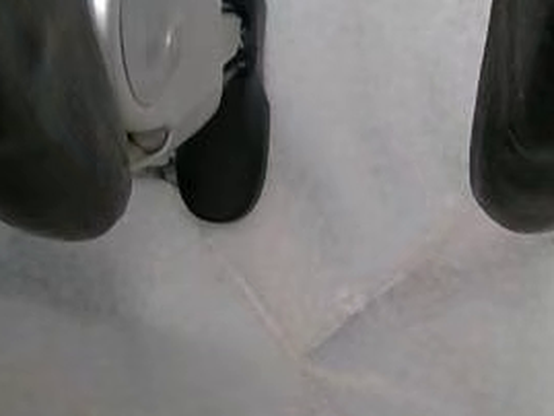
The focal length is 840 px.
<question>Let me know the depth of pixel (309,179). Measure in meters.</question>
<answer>0.650</answer>
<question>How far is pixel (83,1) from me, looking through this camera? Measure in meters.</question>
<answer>0.097</answer>
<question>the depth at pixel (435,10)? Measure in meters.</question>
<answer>0.652</answer>
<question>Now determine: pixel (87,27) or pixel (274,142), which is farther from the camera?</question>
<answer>pixel (274,142)</answer>
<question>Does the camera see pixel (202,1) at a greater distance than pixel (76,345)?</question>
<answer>nope</answer>
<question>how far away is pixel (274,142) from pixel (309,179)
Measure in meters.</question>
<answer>0.039</answer>
